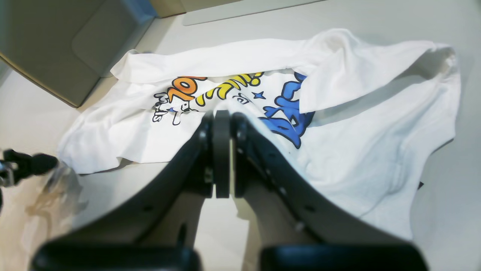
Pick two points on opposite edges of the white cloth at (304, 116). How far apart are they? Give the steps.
True size ≈ 59.0 cm
Edges: (118, 80), (441, 144)
Size in the image = √((441 - 118)² + (144 - 80)²) = 329 px
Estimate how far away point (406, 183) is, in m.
0.215
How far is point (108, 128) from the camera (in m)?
0.398
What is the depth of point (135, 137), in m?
0.366
